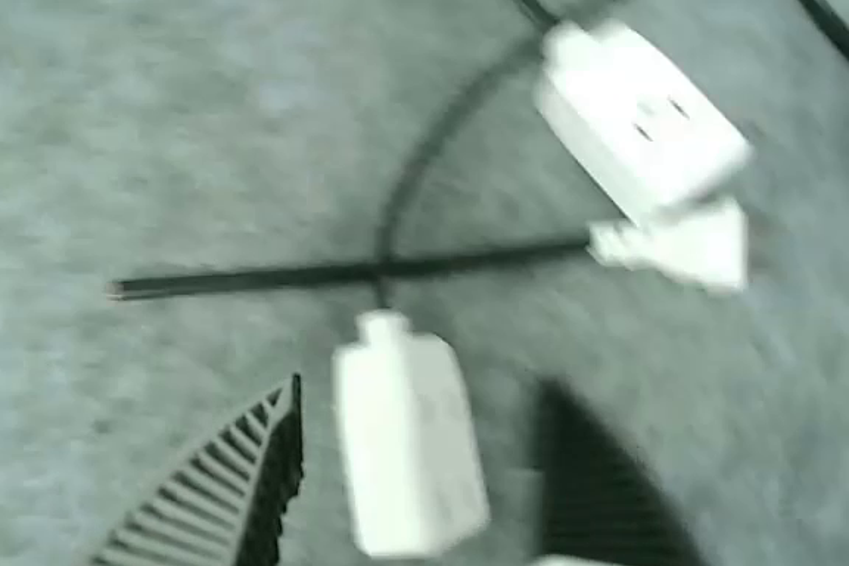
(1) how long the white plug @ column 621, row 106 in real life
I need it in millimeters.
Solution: 59 millimeters
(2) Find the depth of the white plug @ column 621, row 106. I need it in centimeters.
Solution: 17.0 centimeters
